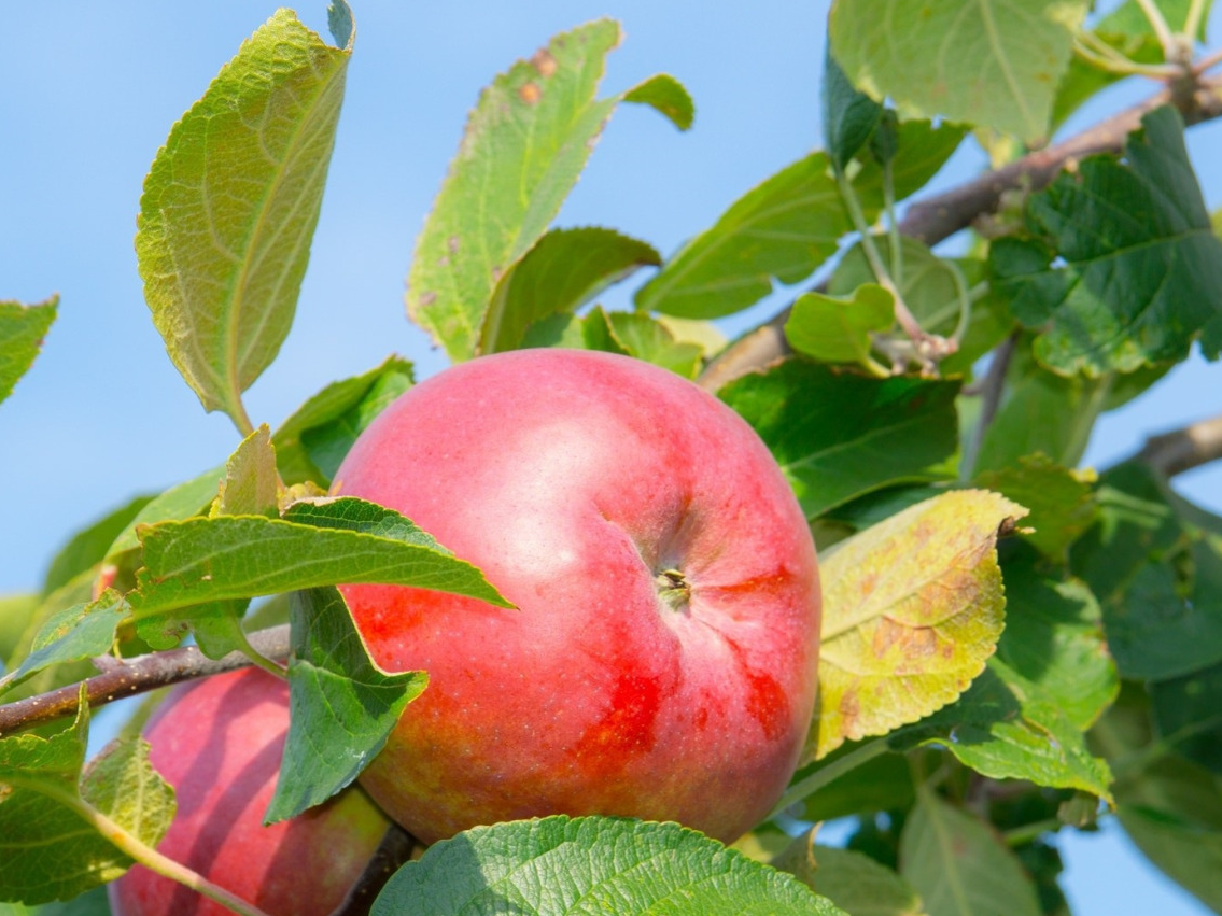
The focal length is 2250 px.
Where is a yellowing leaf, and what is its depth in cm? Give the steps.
Location: (909, 614)
Endpoints: (820, 757), (983, 491)
Apparent size = sqrt((983 - 820)^2 + (757 - 491)^2) = 312 px
Real size ≈ 5.3 cm
Depth = focal length * real size / apparent size = 2250 * 5.3 / 312 = 38.2 cm
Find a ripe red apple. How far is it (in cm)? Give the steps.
Location: (594, 599)
Endpoints: (496, 356), (674, 819)
Apparent size = sqrt((674 - 496)^2 + (819 - 356)^2) = 496 px
Real size ≈ 7.7 cm
Depth = focal length * real size / apparent size = 2250 * 7.7 / 496 = 34.9 cm
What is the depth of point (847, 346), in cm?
44.3
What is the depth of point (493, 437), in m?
0.353
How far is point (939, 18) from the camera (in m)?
0.466
